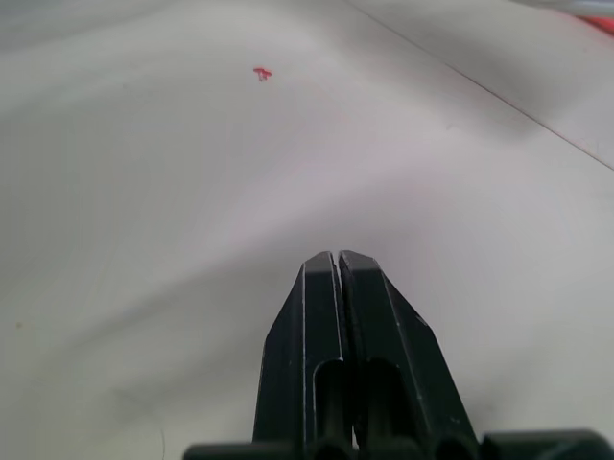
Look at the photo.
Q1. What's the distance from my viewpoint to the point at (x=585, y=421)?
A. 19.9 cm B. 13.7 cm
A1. B. 13.7 cm

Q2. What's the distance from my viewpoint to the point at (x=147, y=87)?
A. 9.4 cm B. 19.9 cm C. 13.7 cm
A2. B. 19.9 cm

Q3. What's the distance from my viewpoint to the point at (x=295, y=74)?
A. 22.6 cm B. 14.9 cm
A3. A. 22.6 cm

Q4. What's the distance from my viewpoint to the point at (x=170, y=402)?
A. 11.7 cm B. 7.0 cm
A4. A. 11.7 cm

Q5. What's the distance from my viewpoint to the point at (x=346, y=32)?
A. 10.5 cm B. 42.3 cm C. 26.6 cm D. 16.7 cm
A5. C. 26.6 cm

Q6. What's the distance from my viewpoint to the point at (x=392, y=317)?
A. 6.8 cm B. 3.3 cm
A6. A. 6.8 cm

